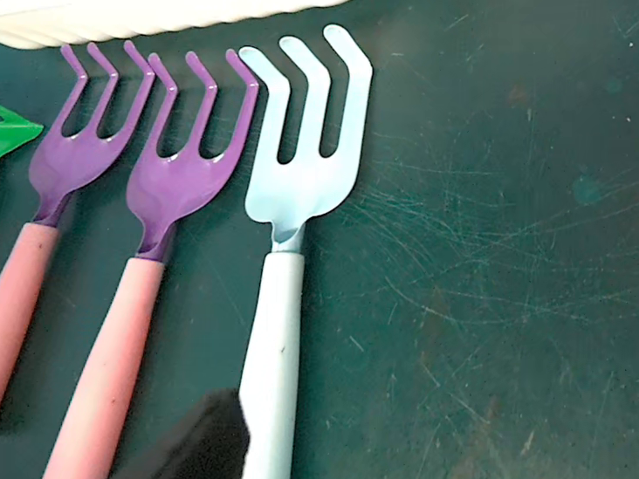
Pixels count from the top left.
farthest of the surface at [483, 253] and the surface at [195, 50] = surface at [195, 50]
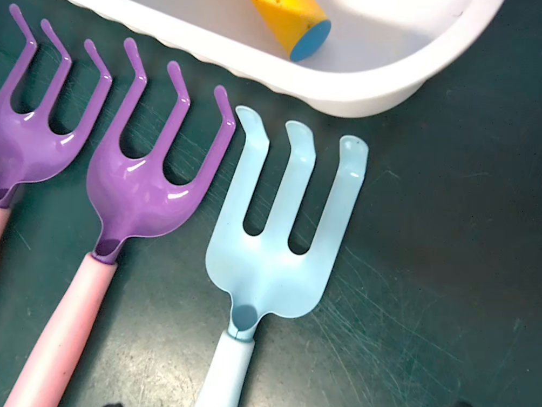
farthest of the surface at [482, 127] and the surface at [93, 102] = surface at [93, 102]
